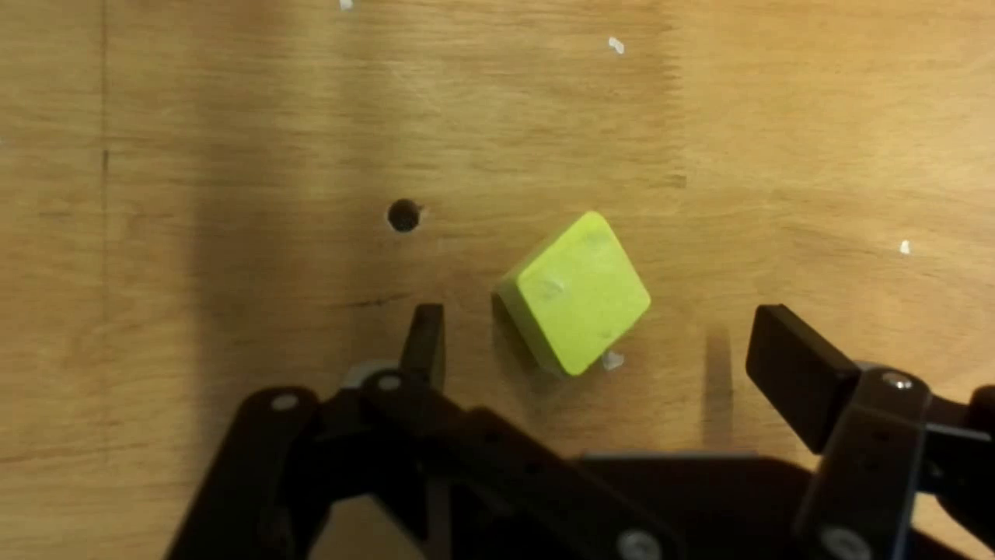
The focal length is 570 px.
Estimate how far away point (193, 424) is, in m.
0.155
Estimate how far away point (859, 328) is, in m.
0.188
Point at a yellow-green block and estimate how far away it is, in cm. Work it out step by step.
Pixel: (571, 292)
Edges: (522, 335), (629, 261)
Span in the image = √((629 - 522)² + (335 - 261)²) = 130 px
Actual span ≈ 3.6 cm
Depth = focal length · actual span / span in the image = 570 · 3.6 / 130 = 15.8 cm
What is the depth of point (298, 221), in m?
0.164
